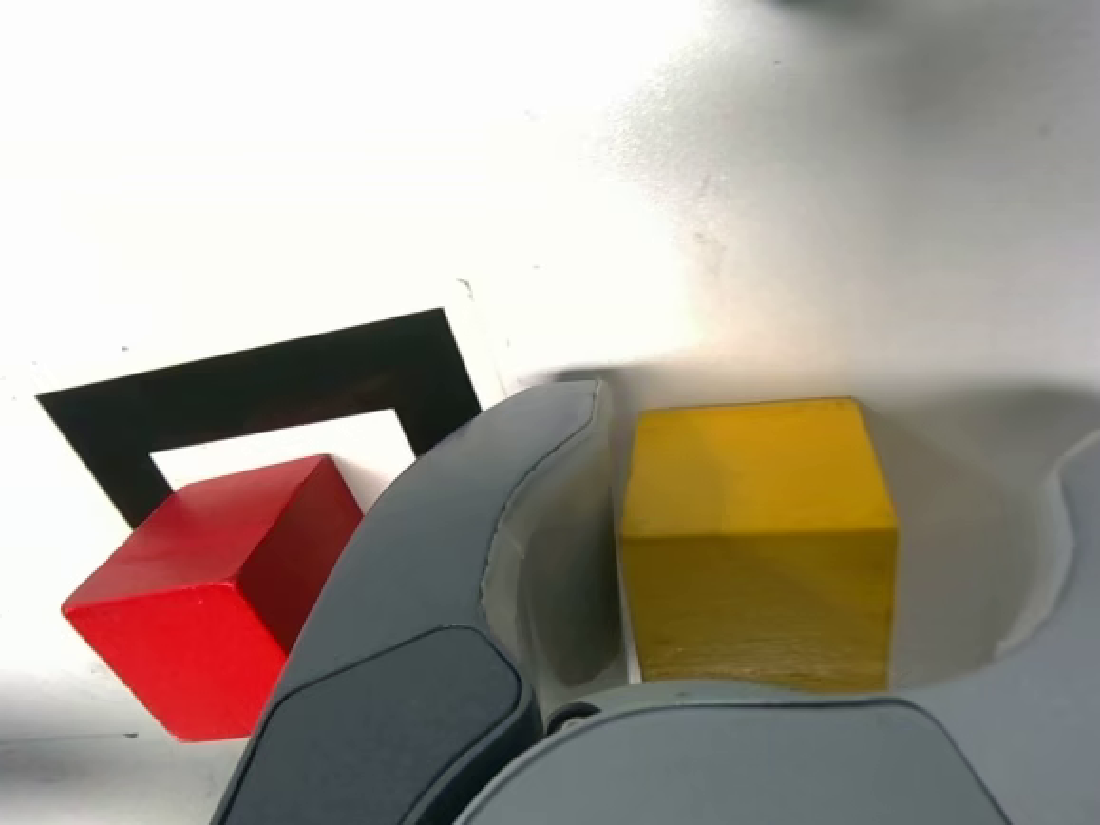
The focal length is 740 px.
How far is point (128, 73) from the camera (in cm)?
12.0
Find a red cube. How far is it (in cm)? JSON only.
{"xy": [211, 592], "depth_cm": 12.6}
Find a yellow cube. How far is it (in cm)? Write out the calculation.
Position in the image: (760, 540)
Edge pixels: (624, 545), (897, 545)
Apparent size = 897 - 624 = 273 px
Physical size ~ 3.8 cm
Distance = focal length * physical size / apparent size = 740 * 3.8 / 273 = 10.3 cm
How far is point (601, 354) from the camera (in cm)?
13.8
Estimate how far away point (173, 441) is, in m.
0.16
